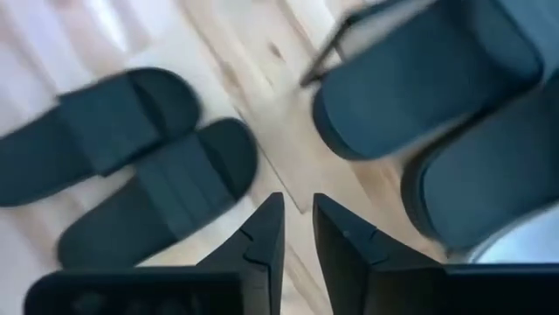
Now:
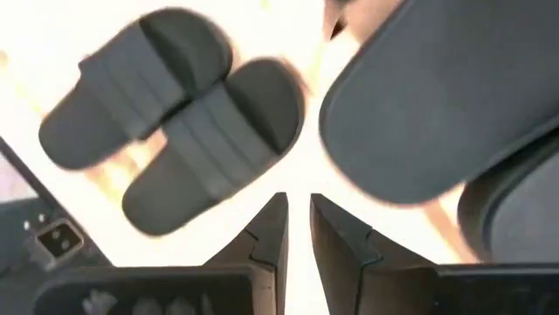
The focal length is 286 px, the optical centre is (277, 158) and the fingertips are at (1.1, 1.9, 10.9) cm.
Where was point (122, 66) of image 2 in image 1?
[104, 106]
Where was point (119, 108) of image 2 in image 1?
[91, 141]
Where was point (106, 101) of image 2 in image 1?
[79, 133]
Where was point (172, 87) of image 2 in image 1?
[148, 131]
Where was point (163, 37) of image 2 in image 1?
[145, 89]
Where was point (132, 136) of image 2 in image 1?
[96, 170]
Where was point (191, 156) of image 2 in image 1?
[157, 192]
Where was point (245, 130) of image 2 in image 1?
[211, 174]
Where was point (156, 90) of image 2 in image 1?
[132, 131]
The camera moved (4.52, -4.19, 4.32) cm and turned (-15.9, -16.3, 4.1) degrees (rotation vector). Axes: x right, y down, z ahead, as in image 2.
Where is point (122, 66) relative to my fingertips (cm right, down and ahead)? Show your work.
Same point in image 1: (104, 106)
Lens distortion: small
Corrected for the turn = (104, 106) rotated by (15.9, 16.3, -4.1) degrees = (186, 39)
Parallax in x = 186 − 122 = 64 px
Pixels from centre = 186 − 277 = -91 px
Depth = (focal length × move right − pixels from centre × move ahead) / parallax = (286 × 4.52 − (-91) × 4.32) / 64 = (1292.72 − (-393.12)) / 64 = 1685.84 / 64 = 26.3 cm
Right of the camera = (x − centre x) × depth / focal length = (122 − 277) × 26.3 / 286 = -14.3 cm
Down from the camera = (y − centre y) × depth / focal length = (66 − 158) × 26.3 / 286 = -8.5 cm
Offset = (right, down, depth) − fingertips = (-14.3, -8.5, 26.3) − (1.1, 1.9, 10.9) = (-15.4, -10.4, 15.4) cm
Between the fingers? no
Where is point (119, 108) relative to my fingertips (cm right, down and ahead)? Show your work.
Same point in image 1: (91, 141)
Lens distortion: small
Corrected for the turn = (91, 141) rotated by (15.9, 16.3, -4.1) degrees = (182, 75)
Parallax in x = 182 − 119 = 63 px
Pixels from centre = 182 − 277 = -95 px
Depth = (focal length × move right − pixels from centre × move ahead) / parallax = (286 × 4.52 − (-95) × 4.32) / 63 = (1292.72 − (-410.4)) / 63 = 1703.12 / 63 = 27.0 cm
Right of the camera ≈ -15.1 cm
Down from the camera ≈ -4.8 cm
Offset = (right, down, depth) − fingertips = (-15.1, -4.8, 27.0) − (1.1, 1.9, 10.9) = (-16.2, -6.7, 16.1) cm
Between the fingers? no
